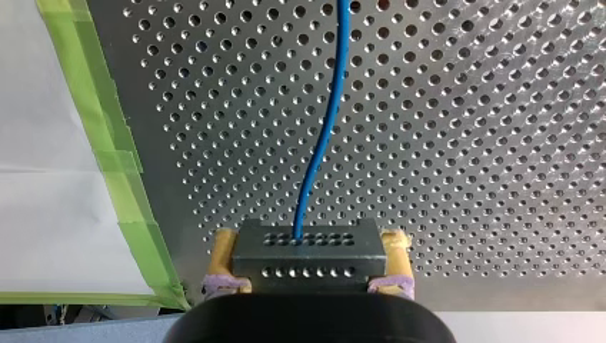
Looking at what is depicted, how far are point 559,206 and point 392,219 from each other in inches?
6.08

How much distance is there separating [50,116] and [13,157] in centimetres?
7.9

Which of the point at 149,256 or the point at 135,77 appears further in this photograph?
the point at 149,256

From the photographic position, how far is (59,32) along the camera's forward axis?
340mm

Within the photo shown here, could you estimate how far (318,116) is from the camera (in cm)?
36.7

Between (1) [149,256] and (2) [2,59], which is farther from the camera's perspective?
(1) [149,256]

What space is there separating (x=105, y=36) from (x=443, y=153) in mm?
297

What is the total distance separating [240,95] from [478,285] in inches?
13.12

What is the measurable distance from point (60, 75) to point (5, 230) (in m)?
0.24

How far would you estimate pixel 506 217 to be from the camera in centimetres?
42.0

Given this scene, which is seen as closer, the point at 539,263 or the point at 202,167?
the point at 202,167

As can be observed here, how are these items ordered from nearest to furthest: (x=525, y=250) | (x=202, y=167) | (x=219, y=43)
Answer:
(x=219, y=43) → (x=202, y=167) → (x=525, y=250)

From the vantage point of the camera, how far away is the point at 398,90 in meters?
0.35

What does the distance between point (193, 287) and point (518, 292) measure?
37.7 centimetres

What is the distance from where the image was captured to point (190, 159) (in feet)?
1.33

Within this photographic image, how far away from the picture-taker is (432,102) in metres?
0.35

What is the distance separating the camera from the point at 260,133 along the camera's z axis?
38.2 cm

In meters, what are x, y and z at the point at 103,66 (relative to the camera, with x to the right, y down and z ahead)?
(-0.165, -0.096, 0.355)

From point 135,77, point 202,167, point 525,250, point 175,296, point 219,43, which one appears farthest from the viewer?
point 175,296

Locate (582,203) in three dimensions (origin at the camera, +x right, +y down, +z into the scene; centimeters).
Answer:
(25.8, 1.9, 40.2)

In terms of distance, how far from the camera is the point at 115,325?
546 millimetres

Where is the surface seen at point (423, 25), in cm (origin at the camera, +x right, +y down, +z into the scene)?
(8.7, -11.6, 31.5)

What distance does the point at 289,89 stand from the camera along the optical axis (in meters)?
0.35
